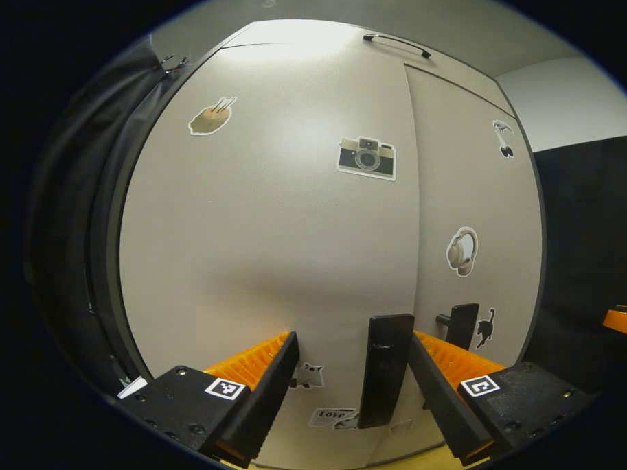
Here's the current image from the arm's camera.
The camera sees pixel (446,207) at a depth of 6.8in.
The camera sees pixel (325,330) at a depth of 5.8in.
The camera sees pixel (353,333) at a depth of 5.8in.
The camera sees pixel (220,183) at a depth of 6.0in.
The camera sees pixel (437,184) at a depth of 6.9in.
The camera sees pixel (326,304) at a depth of 5.9in.
Pixel (276,353) is at a depth of 4.4in.
